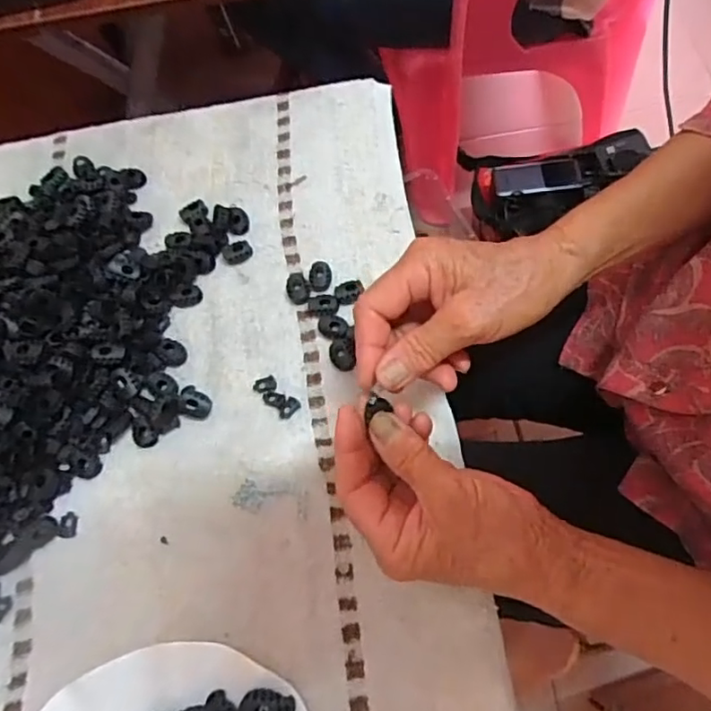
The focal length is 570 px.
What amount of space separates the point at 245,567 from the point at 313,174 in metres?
0.299

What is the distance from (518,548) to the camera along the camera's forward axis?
0.282 m

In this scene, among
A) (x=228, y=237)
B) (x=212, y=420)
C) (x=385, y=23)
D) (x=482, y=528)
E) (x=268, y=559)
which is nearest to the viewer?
(x=482, y=528)

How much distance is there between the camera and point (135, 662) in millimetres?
351

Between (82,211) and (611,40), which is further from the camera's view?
(611,40)

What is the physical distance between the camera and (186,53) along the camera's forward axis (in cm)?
117.3

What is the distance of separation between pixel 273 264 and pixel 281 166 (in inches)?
3.53

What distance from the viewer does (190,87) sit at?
1.224 metres

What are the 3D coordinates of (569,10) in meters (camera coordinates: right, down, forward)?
(0.277, -0.447, 0.677)

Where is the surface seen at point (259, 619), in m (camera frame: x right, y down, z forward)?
(-0.056, 0.158, 0.368)

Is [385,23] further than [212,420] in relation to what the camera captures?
Yes

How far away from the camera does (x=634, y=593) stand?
29.2 cm

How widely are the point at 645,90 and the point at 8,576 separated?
1.044m

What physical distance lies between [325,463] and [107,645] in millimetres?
163

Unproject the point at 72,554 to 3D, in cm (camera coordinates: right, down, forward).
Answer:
(-17.8, 12.5, 39.8)

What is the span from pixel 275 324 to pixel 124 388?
0.110m

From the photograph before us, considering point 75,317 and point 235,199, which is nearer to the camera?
point 75,317

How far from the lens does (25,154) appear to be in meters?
0.528

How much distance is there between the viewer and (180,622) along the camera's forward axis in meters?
0.372

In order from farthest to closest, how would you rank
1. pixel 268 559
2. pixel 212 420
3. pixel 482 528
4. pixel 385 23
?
pixel 385 23 > pixel 212 420 > pixel 268 559 > pixel 482 528

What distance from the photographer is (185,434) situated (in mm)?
417

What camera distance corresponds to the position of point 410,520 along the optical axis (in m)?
0.301

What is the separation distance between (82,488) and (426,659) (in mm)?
250
